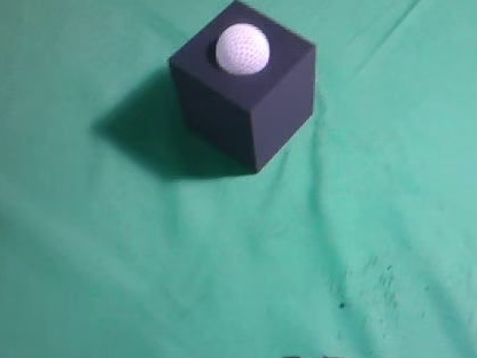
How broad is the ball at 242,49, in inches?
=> roughly 1.5 inches
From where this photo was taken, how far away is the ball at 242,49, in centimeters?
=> roughly 41.0 centimeters
